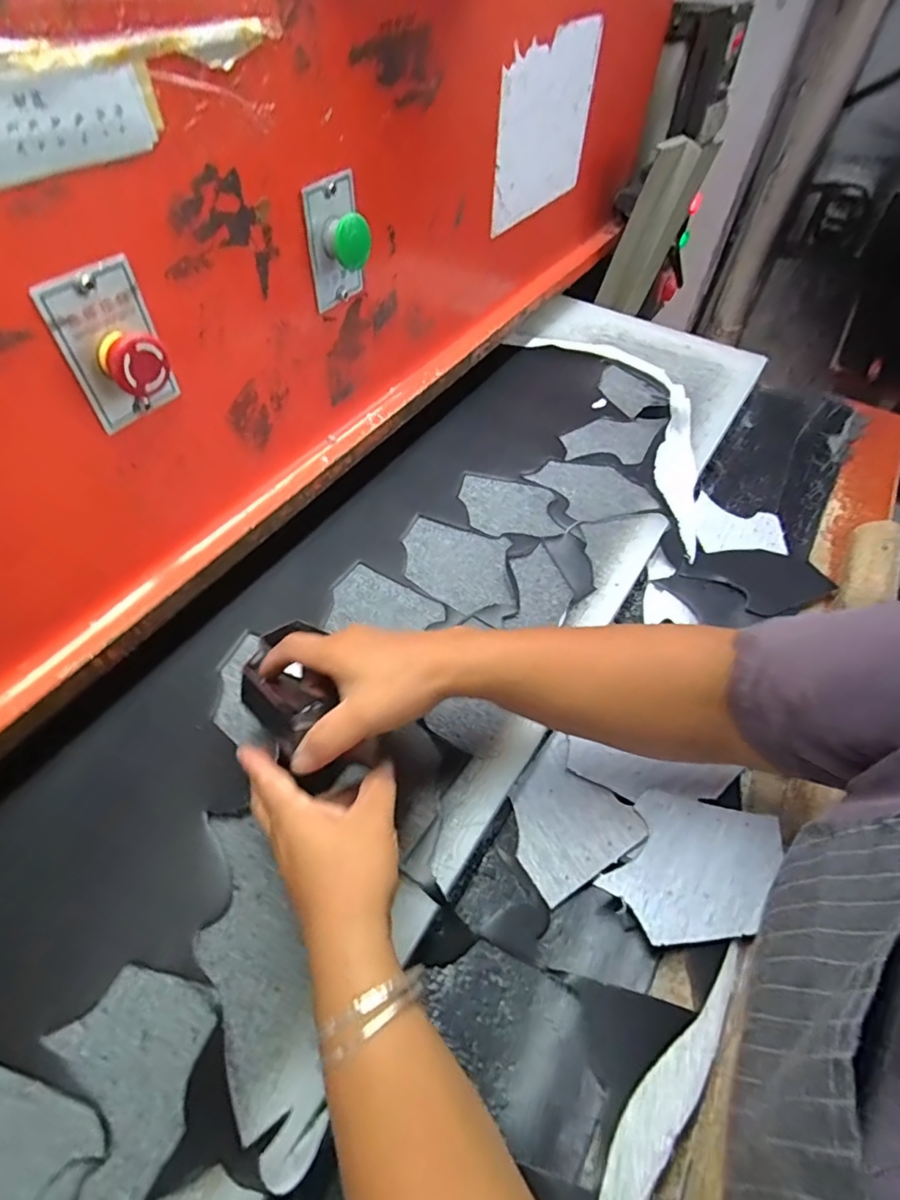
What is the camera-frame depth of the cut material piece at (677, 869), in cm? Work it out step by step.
Edge pixels: (597, 877), (775, 877)
True size parallel to the image plane ~ 12.9 cm
Apparent size = 775 - 597 = 178 px
Focal length ~ 550 px
Distance from the camera = focal length * true size / apparent size = 550 * 12.9 / 178 = 39.9 cm
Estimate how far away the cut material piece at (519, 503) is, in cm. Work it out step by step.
Edge pixels: (466, 513), (567, 527)
True size parallel to the image plane ~ 11.7 cm
Apparent size = sqrt((567 - 466)**2 + (527 - 513)**2) = 102 px
Distance from the camera = focal length * true size / apparent size = 550 * 11.7 / 102 = 63.1 cm
